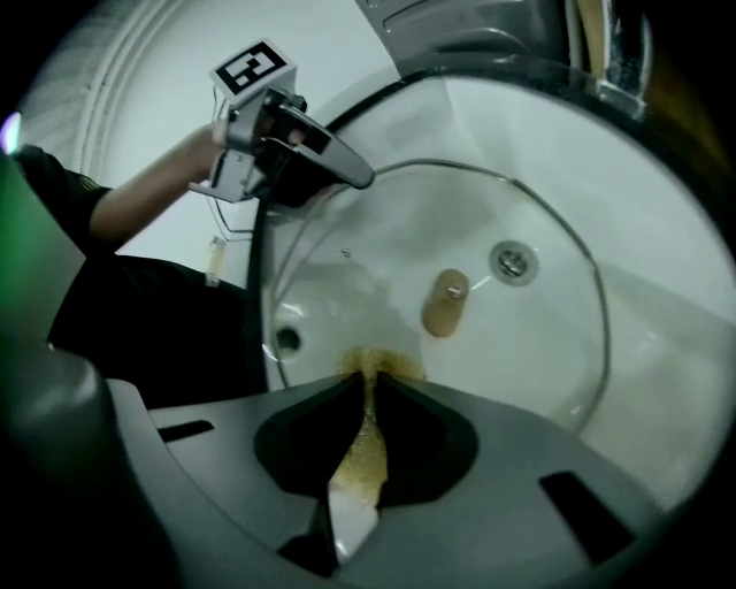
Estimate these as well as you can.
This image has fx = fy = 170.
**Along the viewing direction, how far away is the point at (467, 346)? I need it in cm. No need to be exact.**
16 centimeters.

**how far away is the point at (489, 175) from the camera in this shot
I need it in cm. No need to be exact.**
19 centimeters.

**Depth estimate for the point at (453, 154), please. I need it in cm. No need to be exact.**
20 centimeters.

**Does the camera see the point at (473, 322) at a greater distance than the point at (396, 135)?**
No.

